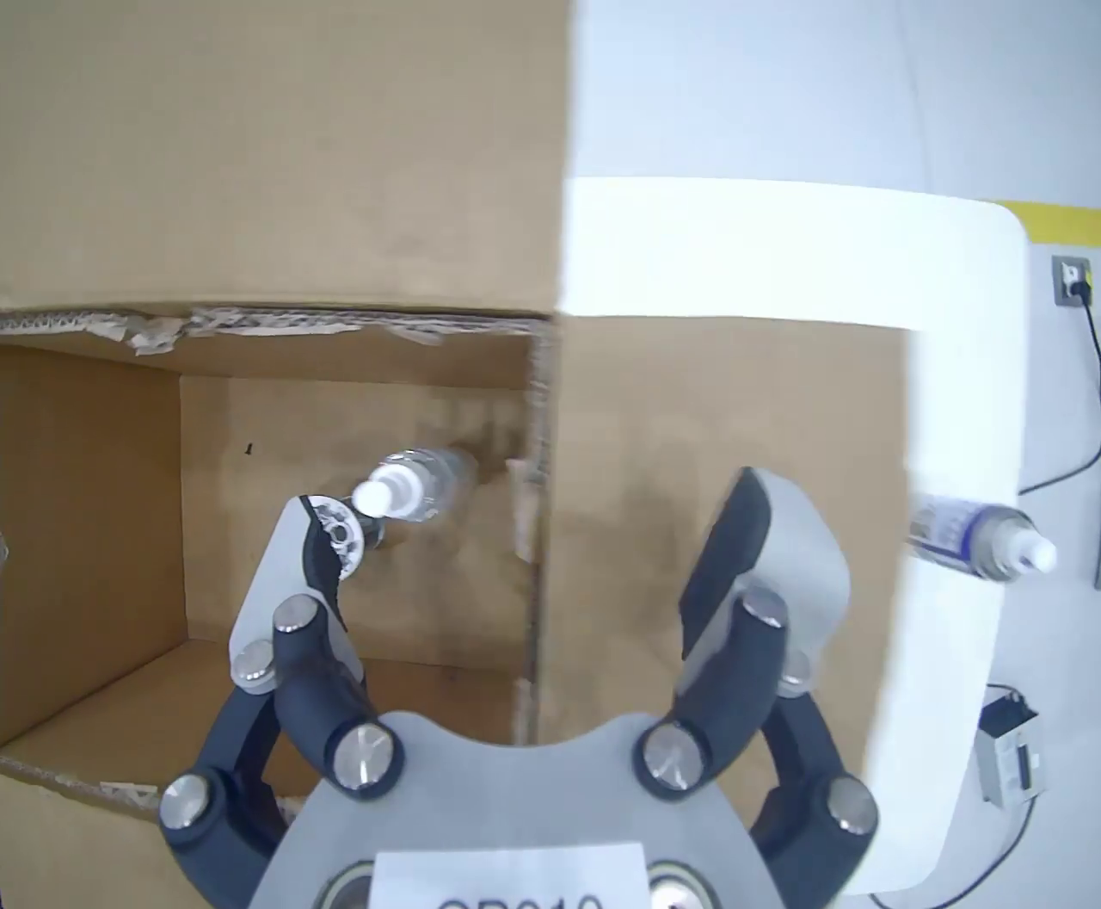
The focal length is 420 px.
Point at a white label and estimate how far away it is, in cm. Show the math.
Pixel: (512, 878)
Edge pixels: (373, 875), (648, 875)
Apparent size = 648 − 373 = 275 px
Physical size ≈ 3.2 cm
Distance = focal length × physical size ÷ apparent size = 420 × 3.2 ÷ 275 = 4.9 cm
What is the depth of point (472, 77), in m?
0.127
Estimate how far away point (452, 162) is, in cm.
13.5
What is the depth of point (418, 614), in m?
0.316
